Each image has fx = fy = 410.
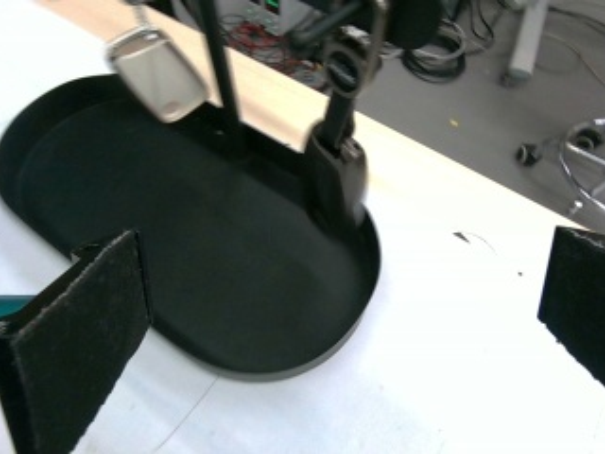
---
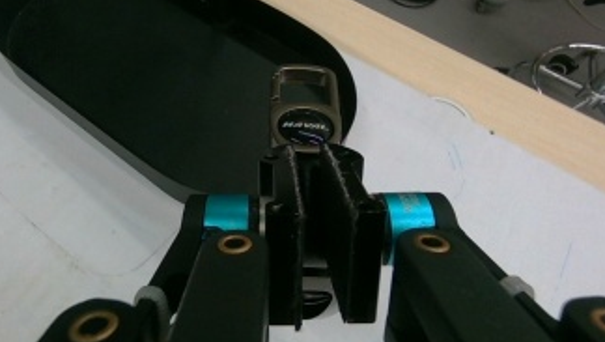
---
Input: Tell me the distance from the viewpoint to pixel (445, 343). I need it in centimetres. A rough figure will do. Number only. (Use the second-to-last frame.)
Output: 26
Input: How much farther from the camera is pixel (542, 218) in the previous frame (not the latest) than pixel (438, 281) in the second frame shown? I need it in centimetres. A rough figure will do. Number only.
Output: 27
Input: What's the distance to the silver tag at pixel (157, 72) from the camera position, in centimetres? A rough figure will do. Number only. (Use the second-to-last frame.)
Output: 24
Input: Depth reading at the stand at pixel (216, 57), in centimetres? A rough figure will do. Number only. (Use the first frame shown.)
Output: 24
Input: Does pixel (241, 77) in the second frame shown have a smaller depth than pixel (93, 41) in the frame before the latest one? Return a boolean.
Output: True
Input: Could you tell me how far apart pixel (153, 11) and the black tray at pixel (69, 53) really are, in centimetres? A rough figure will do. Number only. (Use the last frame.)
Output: 8
